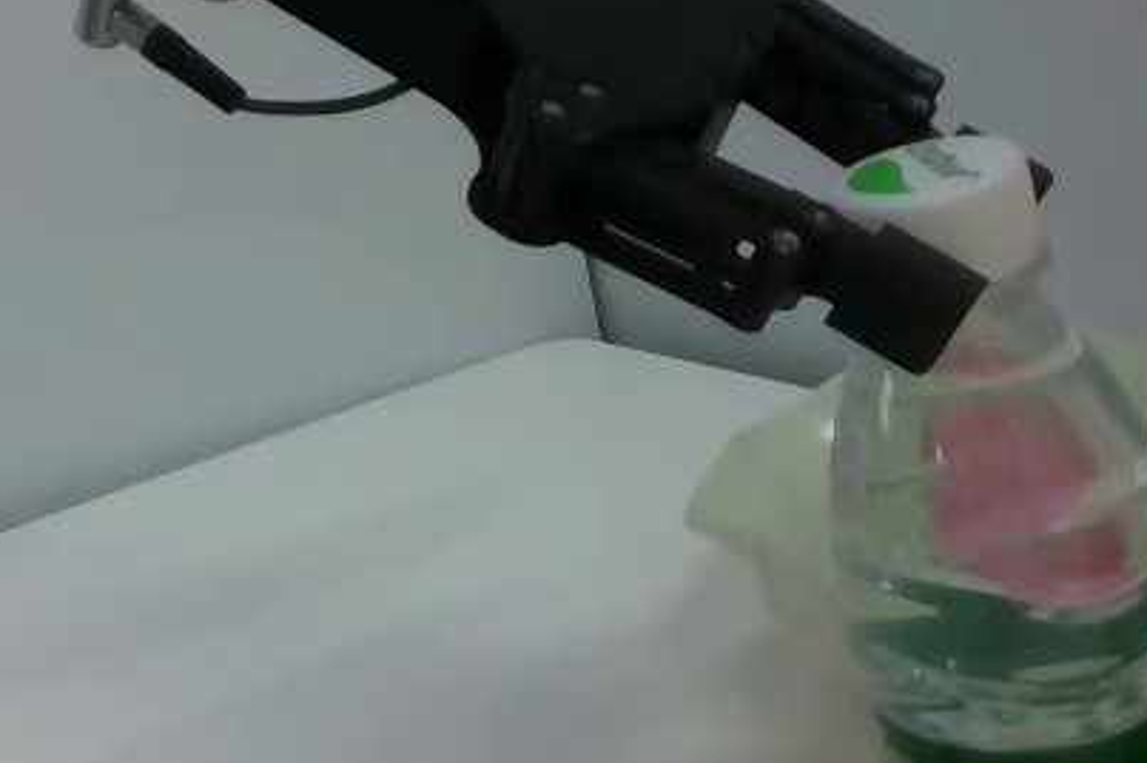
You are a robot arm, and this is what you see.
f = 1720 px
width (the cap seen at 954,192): 3 cm
